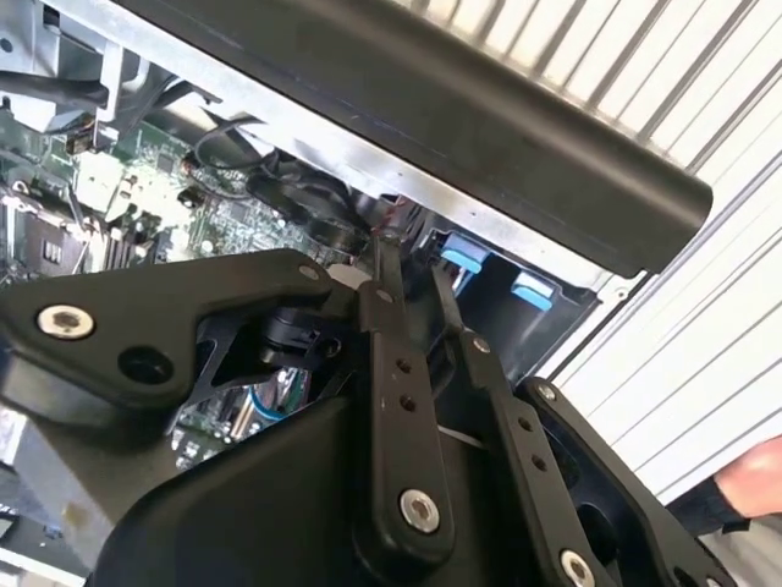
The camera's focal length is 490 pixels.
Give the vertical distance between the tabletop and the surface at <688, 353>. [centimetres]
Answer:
0.0 cm.
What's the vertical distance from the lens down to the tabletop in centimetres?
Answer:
31.7 cm.
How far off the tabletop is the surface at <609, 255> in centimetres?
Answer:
16.1 cm.
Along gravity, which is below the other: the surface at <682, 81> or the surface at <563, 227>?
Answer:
The surface at <682, 81>.
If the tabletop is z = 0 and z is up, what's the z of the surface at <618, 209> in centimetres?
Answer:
15.9 cm.
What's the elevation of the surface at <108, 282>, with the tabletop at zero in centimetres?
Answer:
25.5 cm.
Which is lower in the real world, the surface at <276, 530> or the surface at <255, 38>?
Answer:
The surface at <255, 38>.
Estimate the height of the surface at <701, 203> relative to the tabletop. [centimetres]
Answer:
15.7 cm.
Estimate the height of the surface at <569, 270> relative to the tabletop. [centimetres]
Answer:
16.0 cm.
